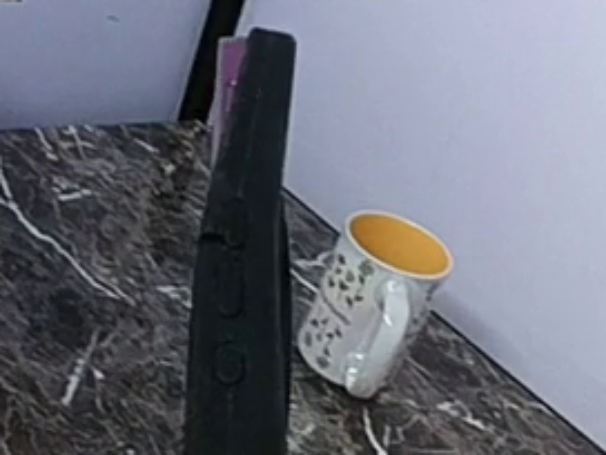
**Question:** dist the surface at (250, 422) to the surface at (74, 90)?
Options: 768.2 cm | 174.9 cm | 83.5 cm | 366.6 cm
**Answer:** 83.5 cm

**Question:** Guess how far the surface at (362, 146) is from the lens.
Options: 41.9 cm | 81.8 cm | 21.5 cm | 159.7 cm
**Answer:** 81.8 cm

**Question:** How far off is the surface at (21, 65) from whoever took this picture?
Options: 131.1 cm | 78.6 cm
**Answer:** 78.6 cm

**Question:** How far does the surface at (74, 90) lie from the point of view of this shot?
Options: 348.0 cm | 172.7 cm | 85.7 cm | 42.5 cm
**Answer:** 85.7 cm

**Question:** The surface at (250, 422) — depth?
Options: 24.4 cm | 14.4 cm | 8.6 cm | 5.1 cm
**Answer:** 8.6 cm

